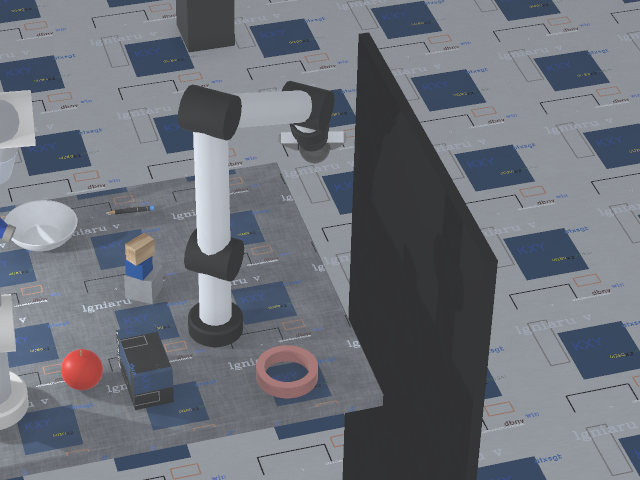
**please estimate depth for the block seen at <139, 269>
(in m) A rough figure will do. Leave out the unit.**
3.4

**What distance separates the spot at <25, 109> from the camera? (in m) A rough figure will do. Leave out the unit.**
3.2

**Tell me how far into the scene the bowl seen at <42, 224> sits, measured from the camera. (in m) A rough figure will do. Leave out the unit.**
3.6

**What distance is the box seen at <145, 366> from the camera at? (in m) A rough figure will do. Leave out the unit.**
3.2

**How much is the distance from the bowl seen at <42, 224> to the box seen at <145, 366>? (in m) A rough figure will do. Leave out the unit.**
0.5

